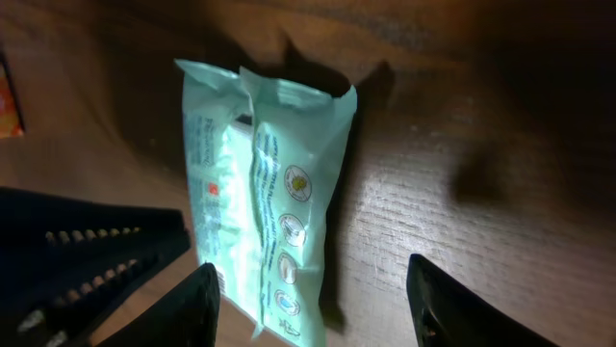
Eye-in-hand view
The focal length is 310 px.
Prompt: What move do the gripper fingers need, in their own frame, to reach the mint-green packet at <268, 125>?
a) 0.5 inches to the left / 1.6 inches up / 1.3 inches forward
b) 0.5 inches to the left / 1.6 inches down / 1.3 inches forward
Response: a

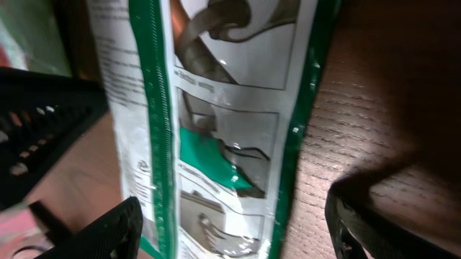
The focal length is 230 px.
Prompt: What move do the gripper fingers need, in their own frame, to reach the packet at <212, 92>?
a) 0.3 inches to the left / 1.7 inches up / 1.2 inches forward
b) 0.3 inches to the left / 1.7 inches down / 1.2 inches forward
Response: a

